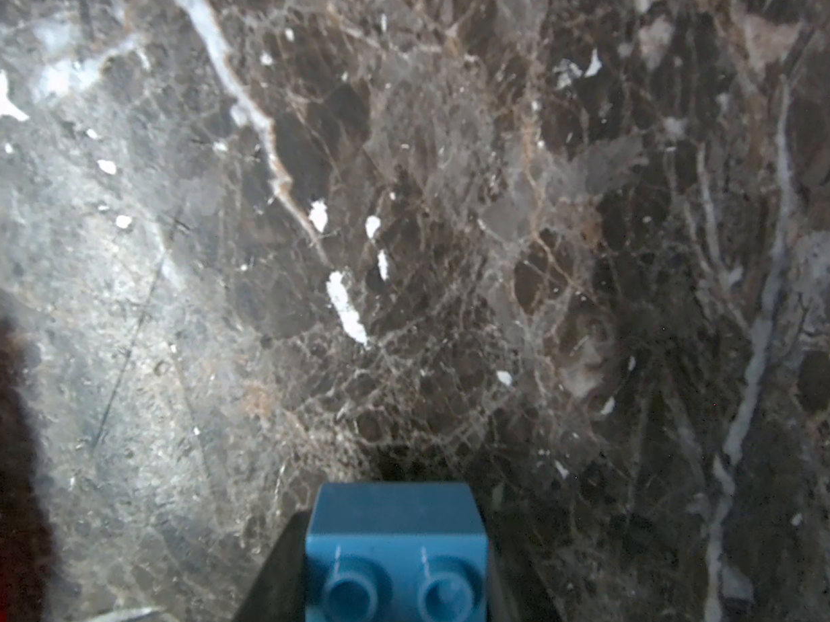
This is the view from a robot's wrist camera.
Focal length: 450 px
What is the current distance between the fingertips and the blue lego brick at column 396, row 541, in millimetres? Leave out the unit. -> 19
